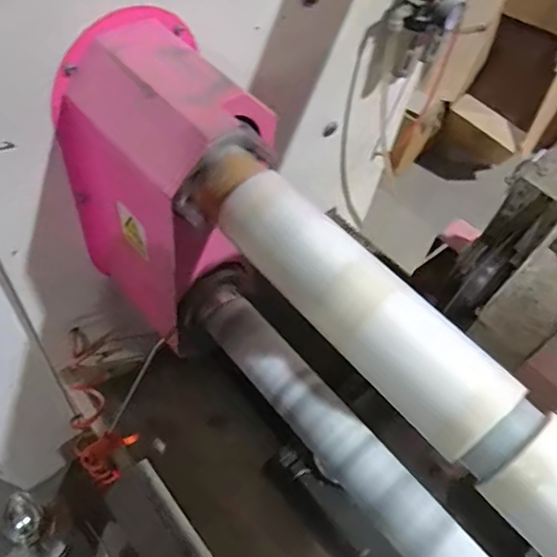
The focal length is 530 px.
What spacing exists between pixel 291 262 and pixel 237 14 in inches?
16.33

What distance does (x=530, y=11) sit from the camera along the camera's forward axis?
2.070 meters

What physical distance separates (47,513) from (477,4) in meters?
2.181

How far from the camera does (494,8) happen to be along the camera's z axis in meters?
2.089

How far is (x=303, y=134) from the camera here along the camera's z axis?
104.2cm

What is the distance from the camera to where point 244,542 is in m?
1.019

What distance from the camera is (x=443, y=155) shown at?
2.173 metres

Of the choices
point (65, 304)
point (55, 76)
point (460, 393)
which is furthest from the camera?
point (65, 304)

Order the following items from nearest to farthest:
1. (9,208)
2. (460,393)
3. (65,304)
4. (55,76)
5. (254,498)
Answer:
(460,393), (55,76), (9,208), (65,304), (254,498)

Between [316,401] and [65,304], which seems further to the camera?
[65,304]

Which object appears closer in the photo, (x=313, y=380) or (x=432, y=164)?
(x=313, y=380)

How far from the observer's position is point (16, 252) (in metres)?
0.719

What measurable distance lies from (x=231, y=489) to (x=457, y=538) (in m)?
0.537

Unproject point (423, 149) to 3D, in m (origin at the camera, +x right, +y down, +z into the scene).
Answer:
(0.586, -0.524, 2.187)

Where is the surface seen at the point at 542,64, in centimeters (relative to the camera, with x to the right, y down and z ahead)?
(106.8, -87.4, 221.8)

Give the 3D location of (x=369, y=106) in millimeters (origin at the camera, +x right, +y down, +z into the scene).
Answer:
(191, -367, 1135)

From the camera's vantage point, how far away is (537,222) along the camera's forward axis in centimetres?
48.9

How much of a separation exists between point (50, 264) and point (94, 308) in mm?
158

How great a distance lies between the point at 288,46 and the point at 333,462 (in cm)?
61.8

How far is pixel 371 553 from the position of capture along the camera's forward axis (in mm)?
771

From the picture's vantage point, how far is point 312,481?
81.4 cm

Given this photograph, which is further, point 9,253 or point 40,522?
point 40,522

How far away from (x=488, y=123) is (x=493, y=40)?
40.4 centimetres
